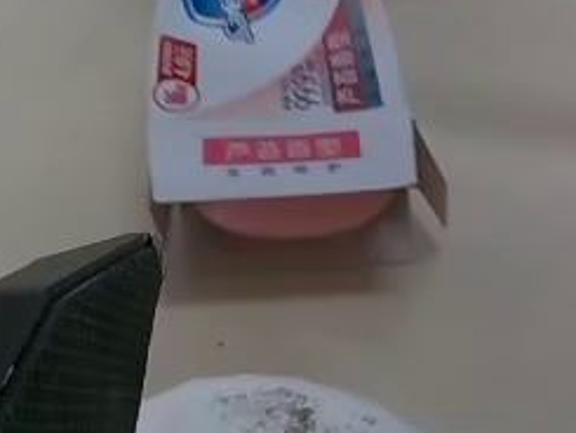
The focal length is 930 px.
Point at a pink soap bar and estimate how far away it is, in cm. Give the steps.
Pixel: (295, 215)
Edges: (211, 224), (385, 212)
Span in the image = sqrt((385 - 211)^2 + (224 - 212)^2) = 174 px
Real span ≈ 3.9 cm
Distance from the camera = focal length * real span / span in the image = 930 * 3.9 / 174 = 20.8 cm
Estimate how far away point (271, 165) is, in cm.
20.3
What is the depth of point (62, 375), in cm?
7.3
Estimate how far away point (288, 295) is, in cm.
21.6
